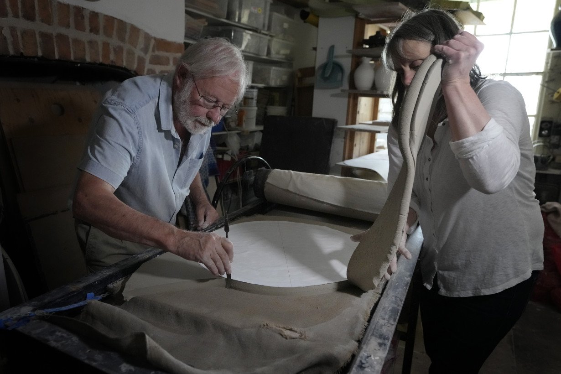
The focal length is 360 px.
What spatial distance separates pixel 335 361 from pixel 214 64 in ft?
2.88

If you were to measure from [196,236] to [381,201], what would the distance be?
0.79 m

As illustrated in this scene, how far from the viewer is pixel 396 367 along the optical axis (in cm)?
201

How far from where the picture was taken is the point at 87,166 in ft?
3.12

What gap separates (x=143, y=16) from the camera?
2143 millimetres

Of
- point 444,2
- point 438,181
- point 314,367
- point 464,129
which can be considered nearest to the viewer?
point 314,367

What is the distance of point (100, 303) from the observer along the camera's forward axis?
709 millimetres

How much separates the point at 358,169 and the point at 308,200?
1.62 metres

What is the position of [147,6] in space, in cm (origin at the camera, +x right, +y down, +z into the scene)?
(-79, -107, 215)

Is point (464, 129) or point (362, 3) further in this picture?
point (362, 3)

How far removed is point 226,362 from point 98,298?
0.39 m

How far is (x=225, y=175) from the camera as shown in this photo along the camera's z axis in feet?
5.20

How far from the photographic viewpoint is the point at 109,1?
1935mm

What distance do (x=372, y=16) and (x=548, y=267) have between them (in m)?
2.24

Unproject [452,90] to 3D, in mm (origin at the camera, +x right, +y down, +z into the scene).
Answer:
(355, -199, 750)

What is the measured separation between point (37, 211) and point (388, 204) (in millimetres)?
1689

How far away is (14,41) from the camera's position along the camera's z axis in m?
1.57

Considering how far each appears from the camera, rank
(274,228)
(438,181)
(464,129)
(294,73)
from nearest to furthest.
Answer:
(464,129)
(438,181)
(274,228)
(294,73)

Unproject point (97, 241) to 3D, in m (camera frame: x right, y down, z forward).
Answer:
(-0.64, 0.19, 1.27)

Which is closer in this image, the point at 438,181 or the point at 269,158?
the point at 438,181

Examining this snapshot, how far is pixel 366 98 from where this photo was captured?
141 inches

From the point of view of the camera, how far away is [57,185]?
1858 mm

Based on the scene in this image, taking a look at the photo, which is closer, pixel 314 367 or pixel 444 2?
pixel 314 367
